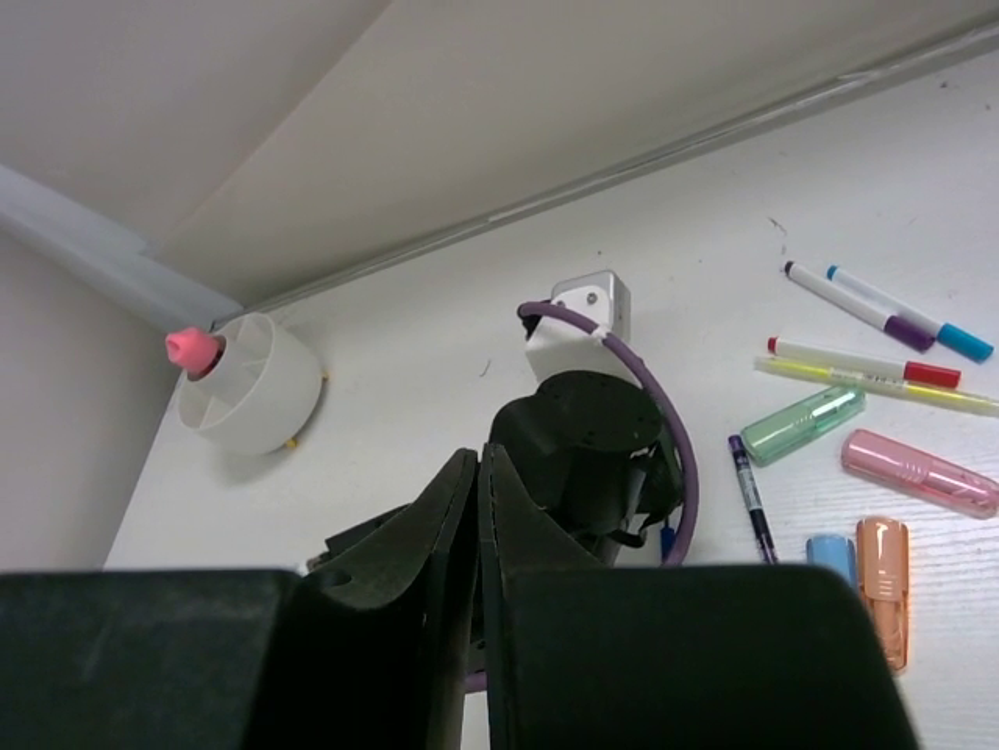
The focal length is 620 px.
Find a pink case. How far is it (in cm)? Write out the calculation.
Location: (876, 457)
Edges: (914, 494), (929, 454)
Size in the image = √((929 − 914)² + (494 − 454)²) = 43 px
Real size ≈ 2.6 cm
Distance = focal length × real size ÷ size in the image = 620 × 2.6 ÷ 43 = 37.5 cm
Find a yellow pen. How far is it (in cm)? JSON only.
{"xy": [876, 383], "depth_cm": 41.5}
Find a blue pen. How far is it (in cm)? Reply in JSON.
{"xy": [740, 457], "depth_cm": 43.7}
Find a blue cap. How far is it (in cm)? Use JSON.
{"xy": [828, 550], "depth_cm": 37.4}
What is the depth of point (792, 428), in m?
0.424
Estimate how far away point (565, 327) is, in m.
0.338
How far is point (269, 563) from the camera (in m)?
0.628
